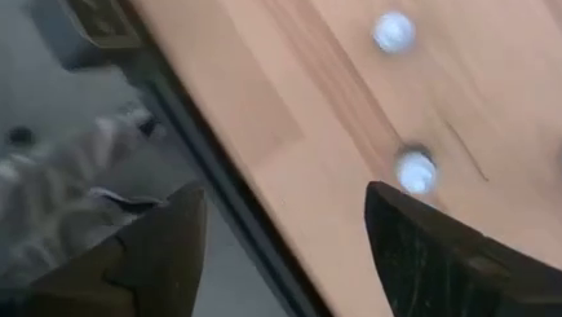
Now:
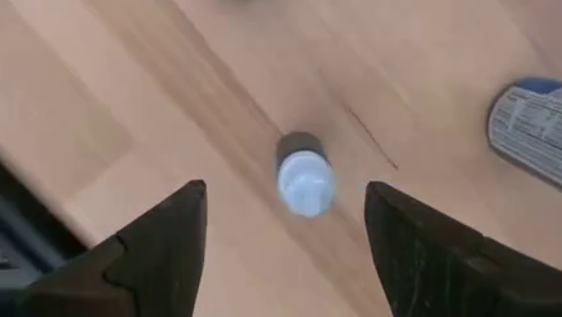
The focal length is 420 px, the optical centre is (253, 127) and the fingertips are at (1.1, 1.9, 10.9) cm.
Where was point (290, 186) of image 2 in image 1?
[406, 181]
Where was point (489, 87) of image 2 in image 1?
out of view
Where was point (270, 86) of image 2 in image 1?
[401, 111]
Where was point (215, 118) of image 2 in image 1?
[360, 128]
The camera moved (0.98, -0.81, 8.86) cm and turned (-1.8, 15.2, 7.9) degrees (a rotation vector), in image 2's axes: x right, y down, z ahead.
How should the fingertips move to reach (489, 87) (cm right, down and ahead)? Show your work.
Match in image 1: out of view, so can't triangulate
Estimated depth ≈ 15.6 cm
Right of the camera = (x − centre x) × depth ÷ focal length = (489 − 253) × 15.6 ÷ 420 = 8.8 cm
Down from the camera = (y − centre y) × depth ÷ focal length = (87 − 127) × 15.6 ÷ 420 = -1.5 cm
From the fingertips = (right, down, depth) − fingertips = (8.8, -1.5, 15.6) − (1.1, 1.9, 10.9) = (7.7, -3.4, 4.7) cm
Between the fingers? no
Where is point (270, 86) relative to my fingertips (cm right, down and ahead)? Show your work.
Match in image 1: (401, 111)
Lens distortion: small, but the parallax is too slight for a reliable depth
Estimated depth ≈ 15.7 cm
Right of the camera = (x − centre x) × depth ÷ focal length = (270 − 253) × 15.7 ÷ 420 = 0.6 cm
Down from the camera = (y − centre y) × depth ÷ focal length = (86 − 127) × 15.7 ÷ 420 = -1.5 cm
From the fingertips = (right, down, depth) − fingertips = (0.6, -1.5, 15.7) − (1.1, 1.9, 10.9) = (-0.5, -3.4, 4.8) cm
Between the fingers? no
